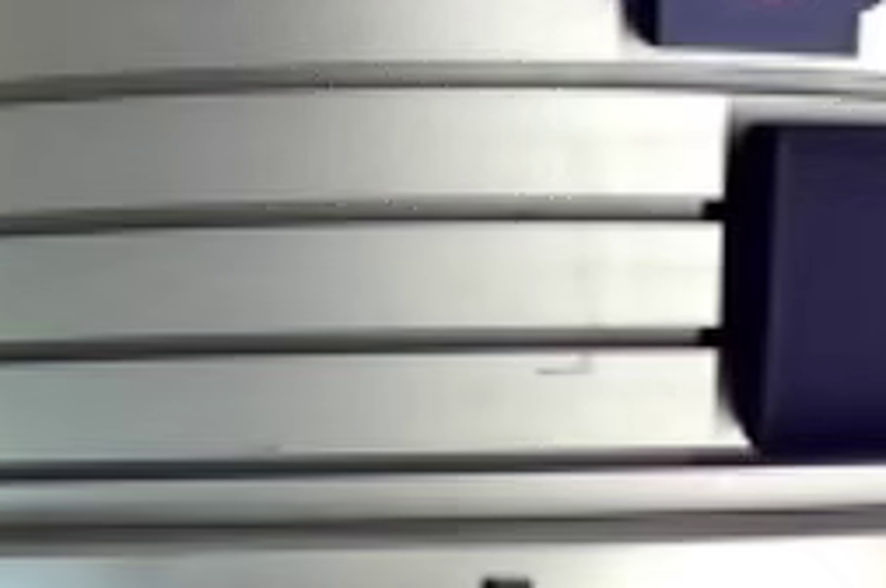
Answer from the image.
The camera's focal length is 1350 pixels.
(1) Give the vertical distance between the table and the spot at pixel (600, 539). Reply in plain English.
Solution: Relative to the table, the height of the spot at pixel (600, 539) is 0.0 cm.
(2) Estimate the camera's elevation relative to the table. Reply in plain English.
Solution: The camera is 48.2 cm above the table.
